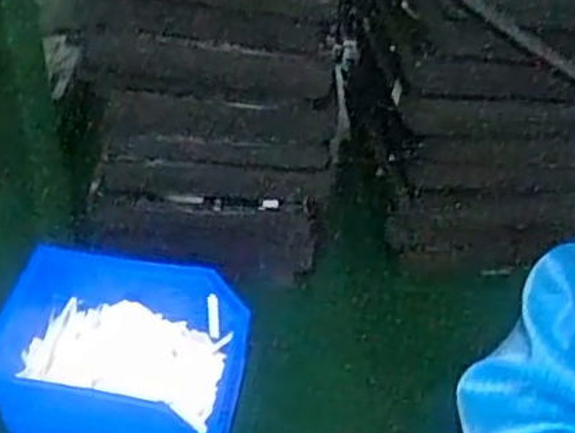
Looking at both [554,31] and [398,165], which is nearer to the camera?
[554,31]

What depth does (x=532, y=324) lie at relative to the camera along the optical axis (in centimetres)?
43.8

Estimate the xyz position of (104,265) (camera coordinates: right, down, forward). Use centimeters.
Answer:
(-11.7, 3.2, 50.3)

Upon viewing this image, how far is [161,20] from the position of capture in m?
0.473

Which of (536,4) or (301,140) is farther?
(301,140)

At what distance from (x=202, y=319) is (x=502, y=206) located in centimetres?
22.5

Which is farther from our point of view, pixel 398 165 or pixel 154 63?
pixel 398 165

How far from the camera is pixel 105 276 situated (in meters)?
0.505

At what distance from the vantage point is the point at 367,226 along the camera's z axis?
57.4 cm

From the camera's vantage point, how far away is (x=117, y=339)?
51.0cm

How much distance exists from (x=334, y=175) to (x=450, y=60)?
110mm

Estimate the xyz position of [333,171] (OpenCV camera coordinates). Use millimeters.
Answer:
(31, -31, 551)

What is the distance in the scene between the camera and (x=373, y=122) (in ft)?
1.746

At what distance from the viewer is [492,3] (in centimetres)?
46.9

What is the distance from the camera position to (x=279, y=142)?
21.06 inches

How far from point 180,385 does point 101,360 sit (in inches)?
2.07

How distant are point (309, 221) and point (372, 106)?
9.5cm

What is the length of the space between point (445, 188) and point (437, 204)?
14mm

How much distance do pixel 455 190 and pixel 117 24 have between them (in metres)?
0.256

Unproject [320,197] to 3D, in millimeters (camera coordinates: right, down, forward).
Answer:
(23, -13, 560)

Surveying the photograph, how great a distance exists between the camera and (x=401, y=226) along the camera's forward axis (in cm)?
57.6
